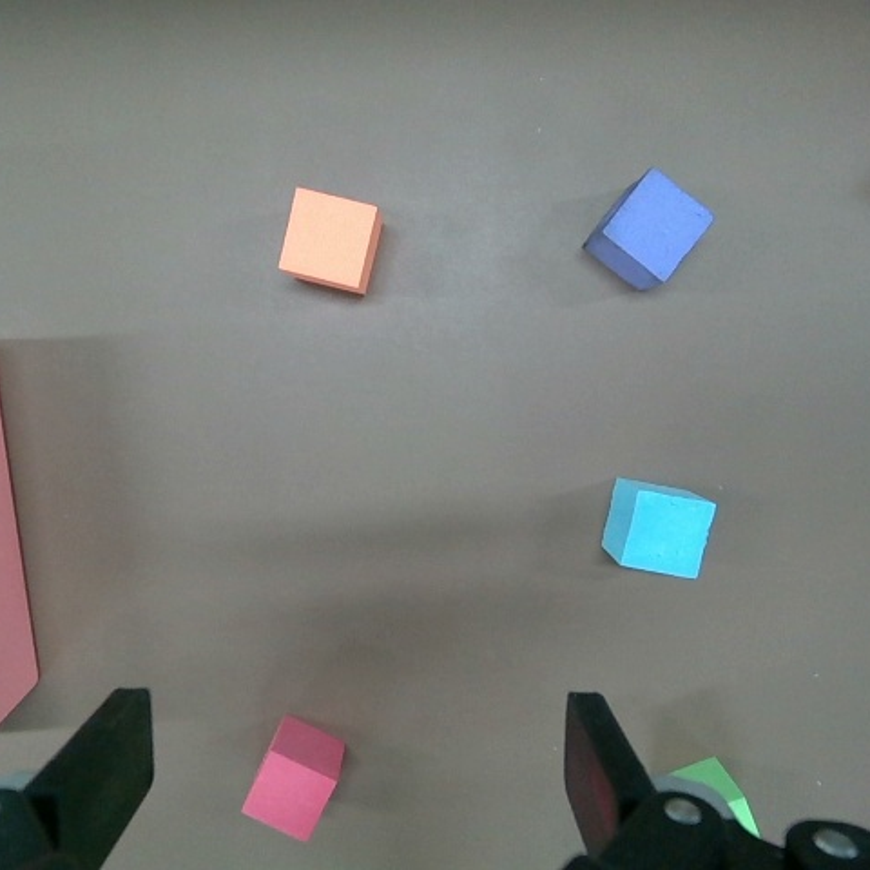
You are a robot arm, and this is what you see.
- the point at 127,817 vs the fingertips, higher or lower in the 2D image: lower
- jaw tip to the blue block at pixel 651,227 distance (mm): 437
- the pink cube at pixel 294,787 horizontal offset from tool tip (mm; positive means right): -77
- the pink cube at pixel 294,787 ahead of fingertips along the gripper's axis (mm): 360
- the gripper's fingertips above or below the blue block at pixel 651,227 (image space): below
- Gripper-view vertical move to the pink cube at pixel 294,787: down
